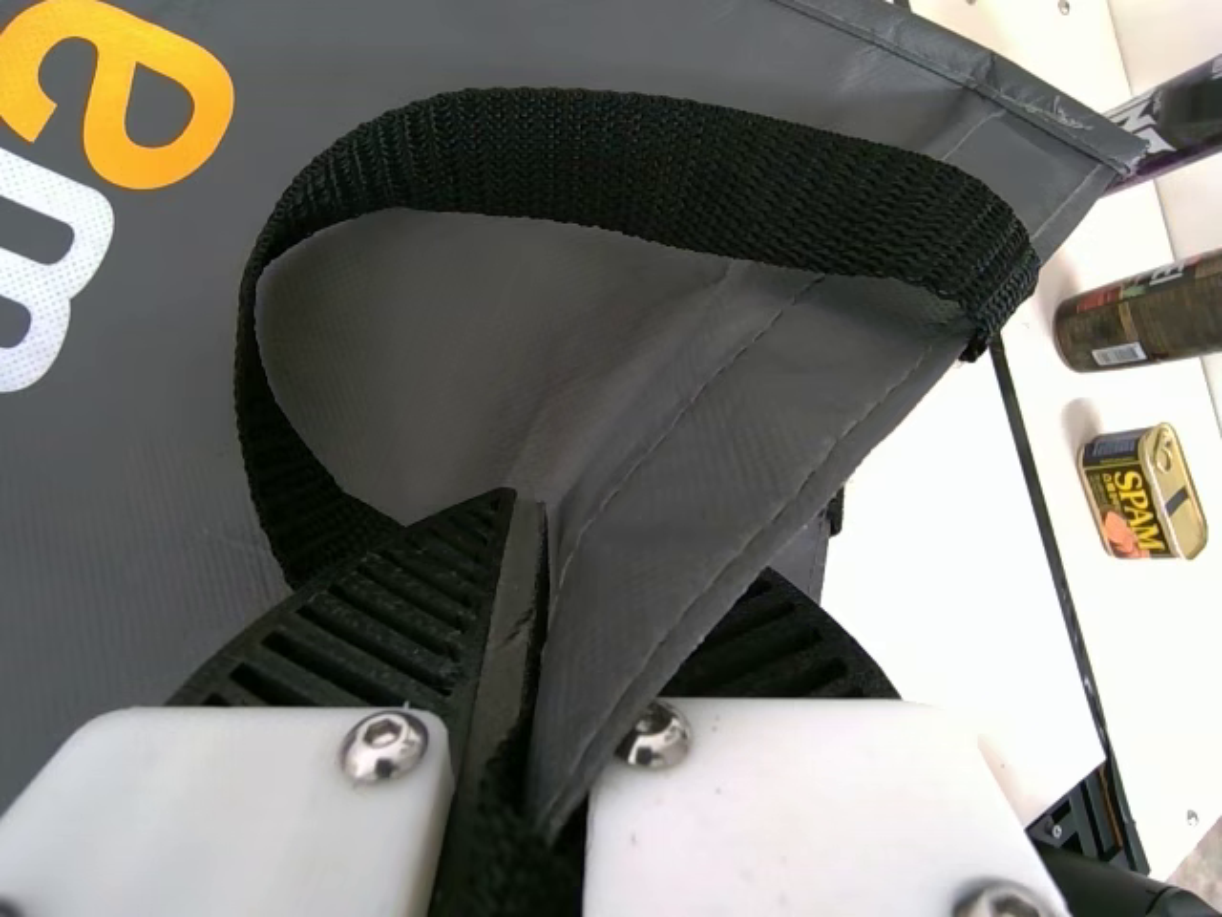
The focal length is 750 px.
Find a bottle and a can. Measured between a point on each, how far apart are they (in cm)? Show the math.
Bottle: at (1156, 316), depth ≈ 49.4 cm
Can: at (1138, 486), depth ≈ 52.5 cm
Difference across the image ≈ 11.6 cm
Depth difference = 52.5 - 49.4 = 3.1 cm
Distance = sqrt(difference across the image^2 + depth difference^2) = sqrt(11.6^2 + 3.1^2) = 12.0 cm
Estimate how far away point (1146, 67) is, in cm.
67.8
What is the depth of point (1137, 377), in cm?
62.1
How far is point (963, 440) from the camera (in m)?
0.493
